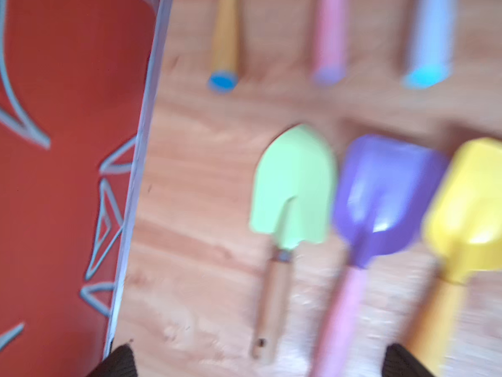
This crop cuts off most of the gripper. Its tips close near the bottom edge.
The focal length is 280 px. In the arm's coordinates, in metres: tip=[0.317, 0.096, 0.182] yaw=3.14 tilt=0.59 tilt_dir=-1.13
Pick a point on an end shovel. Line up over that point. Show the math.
End shovel: at (293, 192)
Spot straight below the gripper: (307, 268)
Gap right in the picture ≈ -0.011 m
Gap up in the picture ≈ 0.066 m
Picture right, in the arm's axes = (cos(yaw), sin(yaw)) = (cos(3.14), sin(3.14)) = (-1.000, 0.002)
Picture up, in the arm's axes = (-sin(yaw), cos(yaw)) = (-0.002, -1.000)
Move = gap right × picture right + gap up × picture up = -0.011 × (-1.000, 0.002) + 0.066 × (-0.002, -1.000) = (0.011, -0.066) m
Goal = tip + move = (0.317, 0.096) + (0.011, -0.066) = (0.328, 0.030) m
Length of the move = √(0.011² + (-0.066)²) = 0.067 m
Lined up already (within 0.02 m)? 0.067 ≥ 0.02, so no
